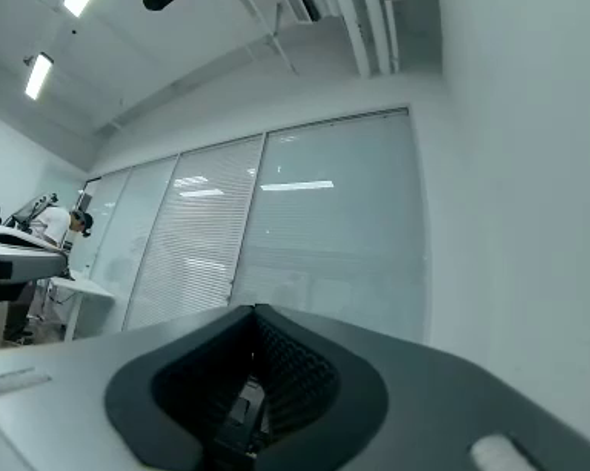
what is distance of the surface at 134,72 to the camera
Answer in meters. Digits only. 2.35
Tell me the distance from the viewpoint to the surface at 275,126. Answer in meters. Digits only. 1.89
am i right that the surface at 195,123 is further from camera than the surface at 427,62
Reply YES or NO. YES
Depth-wise, the surface at 106,140 or the surface at 285,48: which comes first? surface at 285,48
Distance of the surface at 169,36 from the lens in meters? Digits only. 1.88
How far are the surface at 427,62 and the surface at 106,140 from each other in meters? Digits only. 5.89
